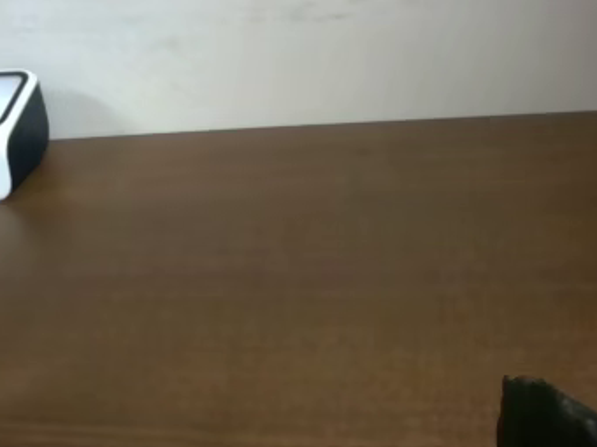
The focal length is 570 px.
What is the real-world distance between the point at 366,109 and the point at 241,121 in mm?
132

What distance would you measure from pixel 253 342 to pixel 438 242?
0.543 ft

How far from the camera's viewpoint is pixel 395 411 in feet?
1.014

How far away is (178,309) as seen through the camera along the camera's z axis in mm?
372

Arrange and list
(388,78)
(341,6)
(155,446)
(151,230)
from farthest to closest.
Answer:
(388,78), (341,6), (151,230), (155,446)

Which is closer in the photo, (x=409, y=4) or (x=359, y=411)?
(x=359, y=411)

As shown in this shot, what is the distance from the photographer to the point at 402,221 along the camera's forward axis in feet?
1.516

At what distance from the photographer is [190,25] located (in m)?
0.550

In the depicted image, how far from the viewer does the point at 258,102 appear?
0.601 meters

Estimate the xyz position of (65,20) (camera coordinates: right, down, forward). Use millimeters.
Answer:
(-233, -205, 535)

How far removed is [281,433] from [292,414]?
0.045 feet

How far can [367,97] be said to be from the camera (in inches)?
23.89

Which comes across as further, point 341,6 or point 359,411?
point 341,6

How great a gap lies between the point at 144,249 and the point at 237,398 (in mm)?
162

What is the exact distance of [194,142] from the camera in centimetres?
59.0

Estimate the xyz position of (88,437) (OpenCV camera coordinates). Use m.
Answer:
(-0.109, 0.112, 0.286)

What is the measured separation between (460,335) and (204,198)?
23.9cm

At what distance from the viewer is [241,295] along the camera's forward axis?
0.386 m

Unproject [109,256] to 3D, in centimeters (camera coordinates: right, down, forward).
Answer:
(-14.5, 2.6, 42.2)

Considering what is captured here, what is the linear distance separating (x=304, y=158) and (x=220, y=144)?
0.094m

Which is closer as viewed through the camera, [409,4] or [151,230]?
[151,230]

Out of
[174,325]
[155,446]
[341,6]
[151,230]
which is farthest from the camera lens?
[341,6]

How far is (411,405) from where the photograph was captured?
313 mm
